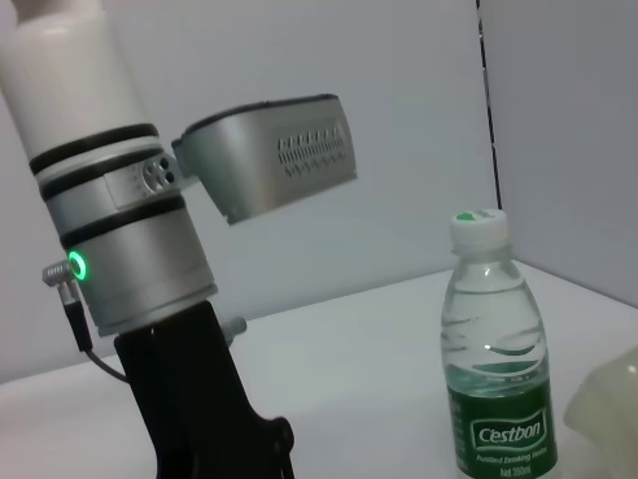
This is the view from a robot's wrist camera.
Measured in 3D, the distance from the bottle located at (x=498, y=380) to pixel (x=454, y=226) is 8.8 cm.
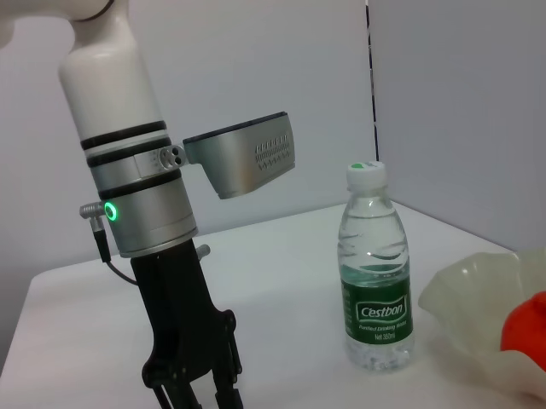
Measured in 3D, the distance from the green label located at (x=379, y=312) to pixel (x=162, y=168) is 22.0 cm.
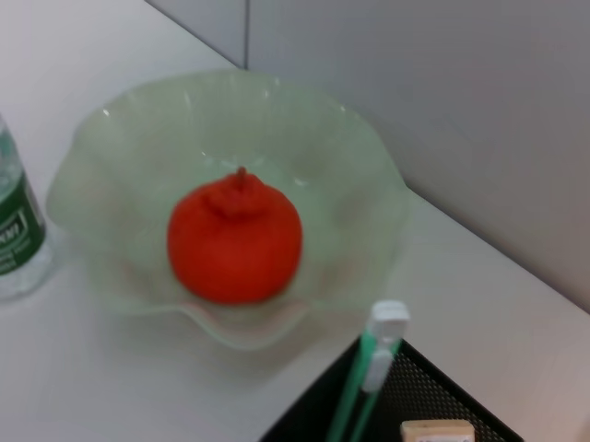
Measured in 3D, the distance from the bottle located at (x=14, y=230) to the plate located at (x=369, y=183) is 21.9 cm.
